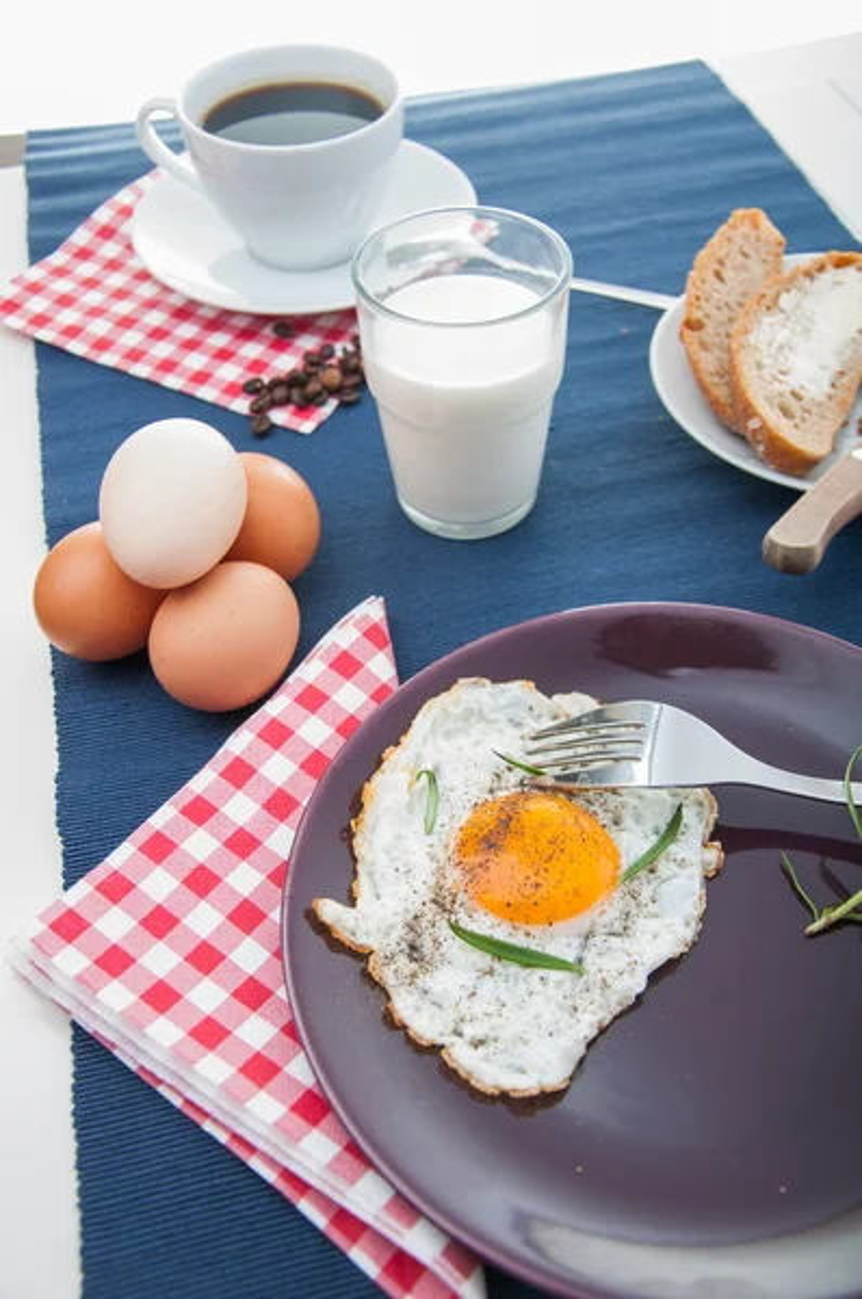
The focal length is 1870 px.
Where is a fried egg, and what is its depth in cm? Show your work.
Pixel: (514, 890)
Edges: (453, 687), (570, 1077)
Apparent size = √((570 − 453)² + (1077 − 687)²) = 407 px
Physical size ≈ 11.4 cm
Distance from the camera = focal length × physical size ÷ apparent size = 1870 × 11.4 ÷ 407 = 52.4 cm
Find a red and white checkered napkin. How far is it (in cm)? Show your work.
Pixel: (221, 962)
Edges: (221, 748), (390, 1293)
Apparent size = √((390 − 221)² + (1293 − 748)²) = 571 px
Physical size ≈ 16.3 cm
Distance from the camera = focal length × physical size ÷ apparent size = 1870 × 16.3 ÷ 571 = 53.4 cm
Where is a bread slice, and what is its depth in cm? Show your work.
Pixel: (726, 299)
Edges: (713, 410), (748, 208)
Apparent size = √((748 − 713)² + (410 − 208)²) = 205 px
Physical size ≈ 7.5 cm
Distance from the camera = focal length × physical size ÷ apparent size = 1870 × 7.5 ÷ 205 = 68.4 cm
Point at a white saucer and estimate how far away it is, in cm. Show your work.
Pixel: (254, 284)
Edges: (150, 267), (475, 198)
Apparent size = √((475 − 150)² + (267 − 198)²) = 332 px
Physical size ≈ 13.4 cm
Distance from the camera = focal length × physical size ÷ apparent size = 1870 × 13.4 ÷ 332 = 75.5 cm
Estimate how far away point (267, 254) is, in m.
0.73
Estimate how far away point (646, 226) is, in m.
0.78
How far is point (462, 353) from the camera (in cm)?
61.0
